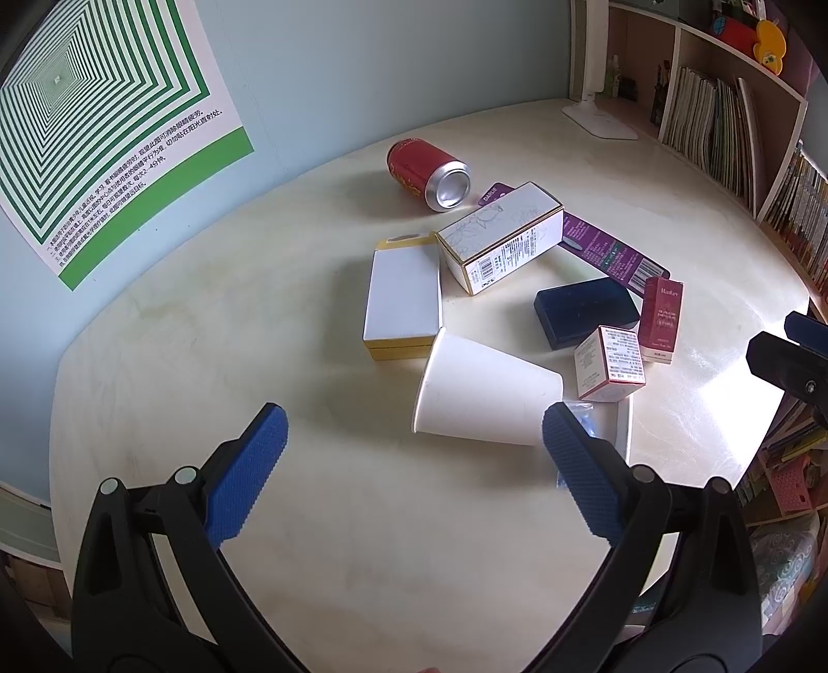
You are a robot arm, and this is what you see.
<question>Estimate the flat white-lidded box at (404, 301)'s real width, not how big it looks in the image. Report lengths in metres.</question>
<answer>0.061 metres.</answer>
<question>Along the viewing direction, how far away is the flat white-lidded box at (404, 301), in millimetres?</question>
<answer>253 millimetres.</answer>
